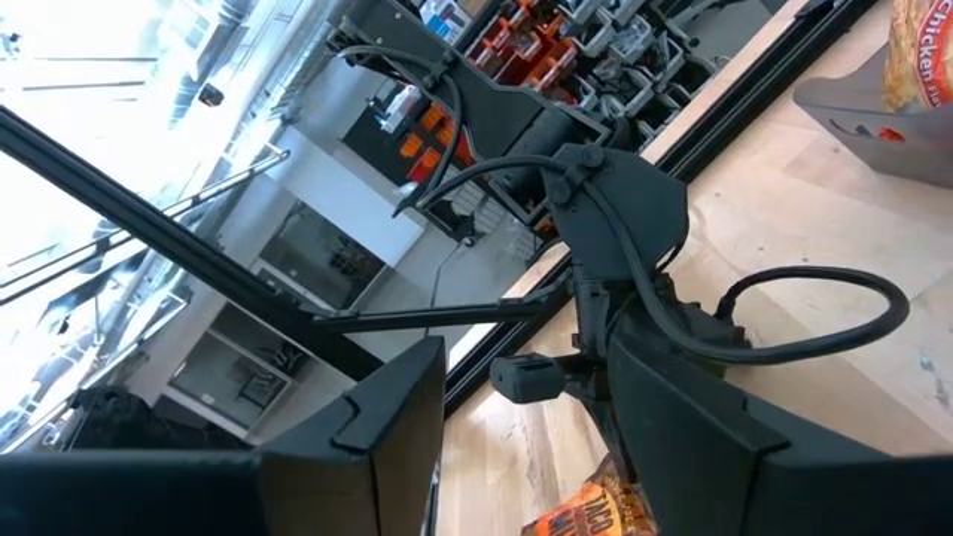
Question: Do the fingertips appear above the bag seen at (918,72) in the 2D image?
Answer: no

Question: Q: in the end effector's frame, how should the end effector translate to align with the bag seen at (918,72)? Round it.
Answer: right 10 inches, then up 3 inches

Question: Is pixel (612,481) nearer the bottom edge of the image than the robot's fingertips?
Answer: yes

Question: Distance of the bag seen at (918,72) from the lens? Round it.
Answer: about 12 inches

